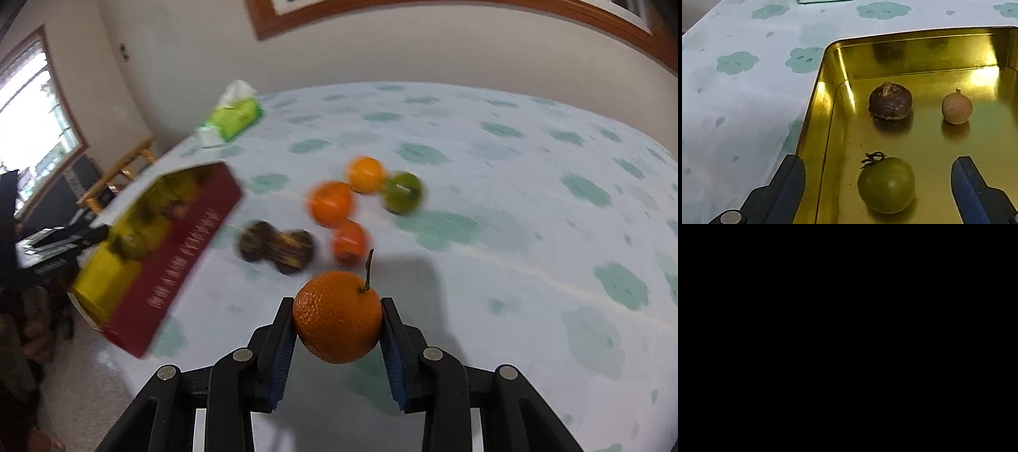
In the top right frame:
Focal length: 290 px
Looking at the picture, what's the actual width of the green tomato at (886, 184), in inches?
1.4
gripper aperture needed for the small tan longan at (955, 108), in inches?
1.1
